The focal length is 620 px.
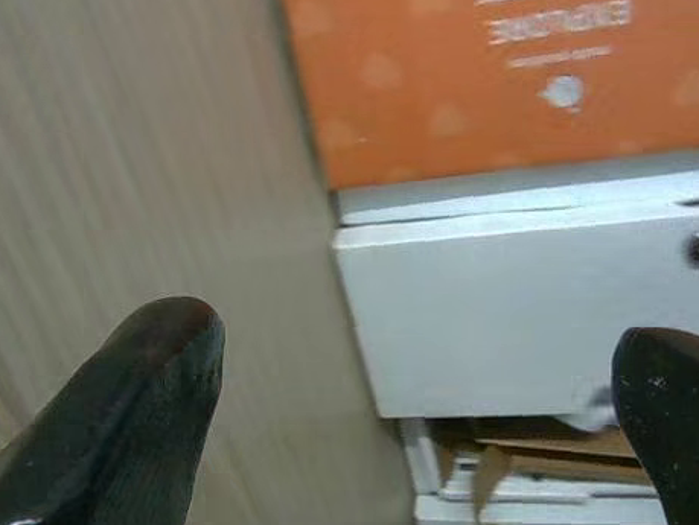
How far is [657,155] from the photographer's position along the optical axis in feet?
1.116

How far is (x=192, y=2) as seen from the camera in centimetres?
27.0

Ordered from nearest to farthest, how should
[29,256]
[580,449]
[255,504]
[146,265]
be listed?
[29,256] < [146,265] < [255,504] < [580,449]

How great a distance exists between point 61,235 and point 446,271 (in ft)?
0.788

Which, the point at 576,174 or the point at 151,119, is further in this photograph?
the point at 576,174

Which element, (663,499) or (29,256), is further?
(29,256)

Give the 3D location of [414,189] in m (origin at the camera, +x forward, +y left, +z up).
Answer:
(0.384, -0.041, 0.045)

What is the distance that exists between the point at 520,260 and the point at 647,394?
28.5cm

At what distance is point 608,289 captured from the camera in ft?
1.191

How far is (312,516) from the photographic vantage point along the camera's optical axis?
0.352 meters

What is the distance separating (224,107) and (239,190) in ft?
0.125

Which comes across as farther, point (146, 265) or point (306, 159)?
point (306, 159)

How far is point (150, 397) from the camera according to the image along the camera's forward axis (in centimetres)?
6.9

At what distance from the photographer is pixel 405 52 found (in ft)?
1.098

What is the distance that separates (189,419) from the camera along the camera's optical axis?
85 millimetres

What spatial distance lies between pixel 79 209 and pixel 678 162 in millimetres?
305

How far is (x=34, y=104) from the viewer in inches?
7.37

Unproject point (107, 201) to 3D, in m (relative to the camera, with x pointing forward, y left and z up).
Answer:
(0.212, 0.080, 0.020)

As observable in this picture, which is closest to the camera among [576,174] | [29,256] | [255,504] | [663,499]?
[663,499]

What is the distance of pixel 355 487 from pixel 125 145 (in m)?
0.289

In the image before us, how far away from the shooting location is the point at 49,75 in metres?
0.194

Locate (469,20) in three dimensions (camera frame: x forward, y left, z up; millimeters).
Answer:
(319, -61, 122)

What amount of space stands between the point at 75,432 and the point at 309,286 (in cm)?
30.5
